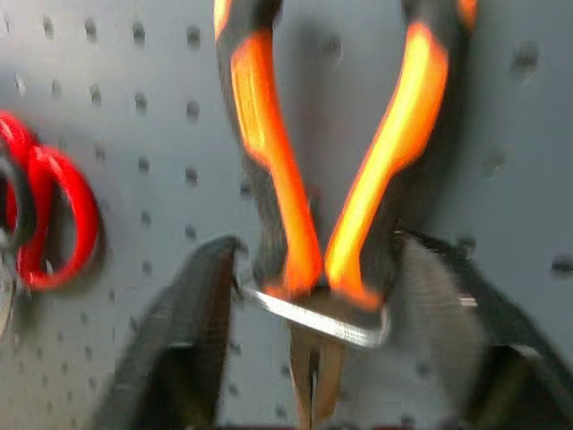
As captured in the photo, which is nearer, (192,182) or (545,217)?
(545,217)

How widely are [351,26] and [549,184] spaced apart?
0.07 metres

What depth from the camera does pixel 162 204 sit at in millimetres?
144

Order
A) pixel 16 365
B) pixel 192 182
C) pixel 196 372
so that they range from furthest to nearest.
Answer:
pixel 16 365 > pixel 192 182 > pixel 196 372

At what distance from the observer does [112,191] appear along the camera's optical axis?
0.15 m

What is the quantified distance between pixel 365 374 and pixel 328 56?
0.11 m

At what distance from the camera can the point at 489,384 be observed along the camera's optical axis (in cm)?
6.5

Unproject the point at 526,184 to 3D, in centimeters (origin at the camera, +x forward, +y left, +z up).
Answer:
(9.4, -6.6, 0.8)

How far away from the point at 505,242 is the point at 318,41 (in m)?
0.08

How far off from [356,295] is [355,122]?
51mm

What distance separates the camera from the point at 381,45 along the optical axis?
0.321 ft

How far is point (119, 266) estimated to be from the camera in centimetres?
16.5

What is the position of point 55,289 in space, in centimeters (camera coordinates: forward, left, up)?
(19.1, 12.5, -4.1)

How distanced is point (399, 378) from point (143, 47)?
15.0cm

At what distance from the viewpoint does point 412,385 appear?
0.12 meters

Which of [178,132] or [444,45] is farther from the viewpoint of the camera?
[178,132]

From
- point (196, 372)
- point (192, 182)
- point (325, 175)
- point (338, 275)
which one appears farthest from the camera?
point (192, 182)

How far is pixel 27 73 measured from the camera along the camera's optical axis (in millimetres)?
155

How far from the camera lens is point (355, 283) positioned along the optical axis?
0.09 m

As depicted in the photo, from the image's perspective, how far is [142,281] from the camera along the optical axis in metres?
0.16

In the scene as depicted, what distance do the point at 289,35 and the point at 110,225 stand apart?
0.371ft

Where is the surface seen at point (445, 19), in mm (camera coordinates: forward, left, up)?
(75, -35, 42)
